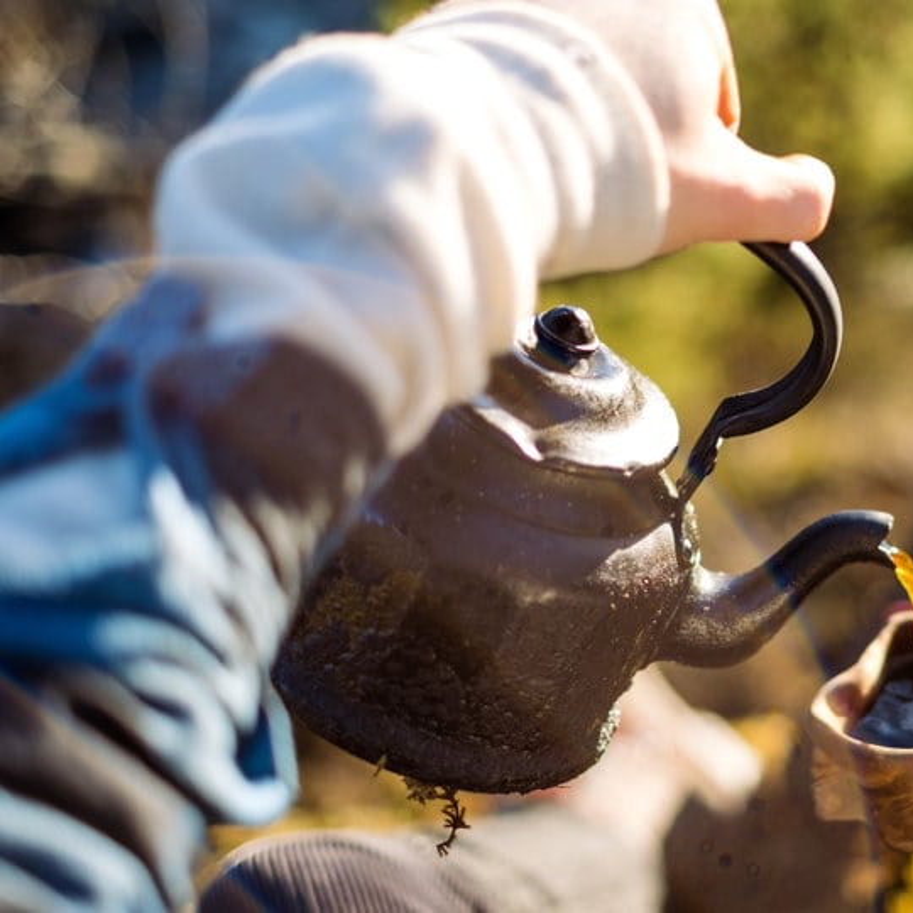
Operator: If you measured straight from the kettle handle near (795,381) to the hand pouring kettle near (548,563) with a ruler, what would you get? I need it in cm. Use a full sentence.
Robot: The 3D distance between the kettle handle near (795,381) and the hand pouring kettle near (548,563) comes to 10.8 cm.
